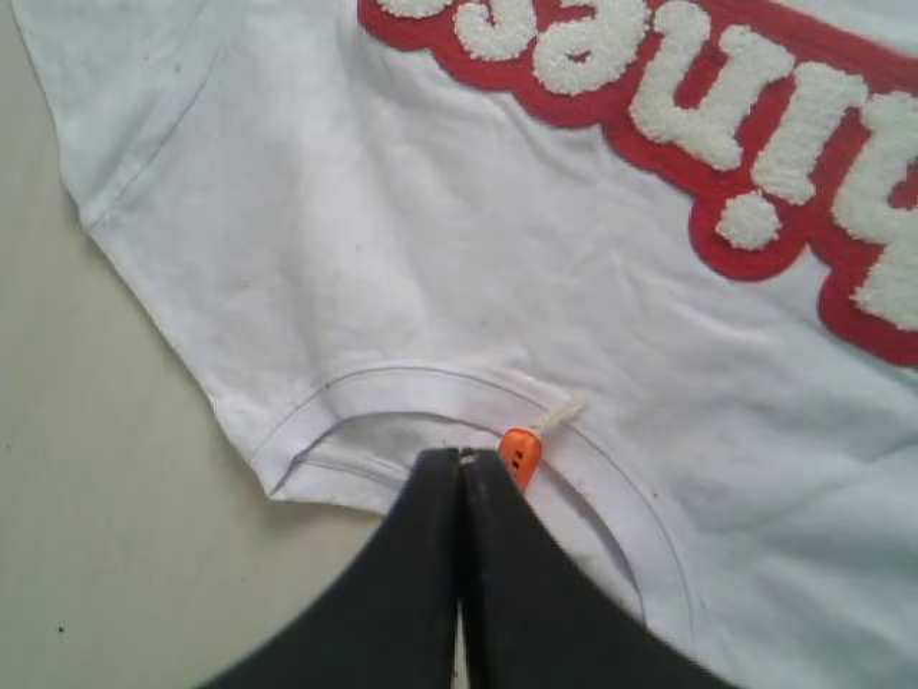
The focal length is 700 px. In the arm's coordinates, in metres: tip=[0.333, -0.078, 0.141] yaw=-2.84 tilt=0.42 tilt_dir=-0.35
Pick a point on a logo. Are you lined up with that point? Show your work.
Logo: at (766, 111)
Going straight down, the gripper lands at: (599, 352)
Error right in the image ≈ 0.054 m
Error up in the image ≈ 0.086 m
Image right, in the arm's axes = (cos(yaw), sin(yaw)) = (cos(-2.84), sin(-2.84)) = (-0.955, -0.297)
Image up, in the arm's axes = (-sin(yaw), cos(yaw)) = (0.297, -0.955)
Move = error right × image right + error up × image up = 0.054 × (-0.955, -0.297) + 0.086 × (0.297, -0.955) = (-0.026, -0.098) m
Target = tip + move = (0.333, -0.078) + (-0.026, -0.098) = (0.307, -0.176) m
Length of the move = √((-0.026)² + (-0.098)²) = 0.101 m
Lined up (within 0.02 m)? 0.101 ≥ 0.02, so no
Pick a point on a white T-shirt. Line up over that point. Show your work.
White T-shirt: at (403, 221)
Going straight down, the gripper lands at: (599, 352)
Error right in the image ≈ -0.083 m
Error up in the image ≈ 0.050 m
Image right, in the arm's axes = (cos(yaw), sin(yaw)) = (cos(-2.84), sin(-2.84)) = (-0.955, -0.297)
Image up, in the arm's axes = (-sin(yaw), cos(yaw)) = (0.297, -0.955)
Move = error right × image right + error up × image up = -0.083 × (-0.955, -0.297) + 0.050 × (0.297, -0.955) = (0.094, -0.023) m
Target = tip + move = (0.333, -0.078) + (0.094, -0.023) = (0.427, -0.101) m
Length of the move = √(0.094² + (-0.023)²) = 0.097 m
Lined up before moving (within 0.02 m)? 0.097 ≥ 0.02, so no
